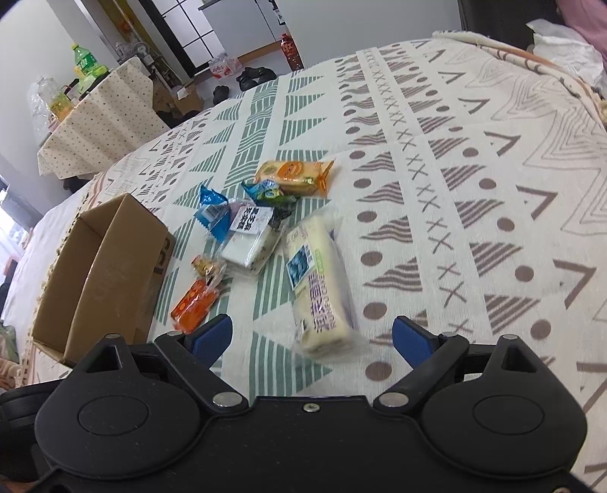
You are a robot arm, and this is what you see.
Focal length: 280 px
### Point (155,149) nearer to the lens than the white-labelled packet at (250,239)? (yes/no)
no

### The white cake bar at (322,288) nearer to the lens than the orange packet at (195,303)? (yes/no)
yes

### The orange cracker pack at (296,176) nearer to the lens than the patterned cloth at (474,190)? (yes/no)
no

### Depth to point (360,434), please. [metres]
0.046 m

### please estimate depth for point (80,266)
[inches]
12.0 in

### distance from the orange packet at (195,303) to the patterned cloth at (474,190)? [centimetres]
27.4 cm

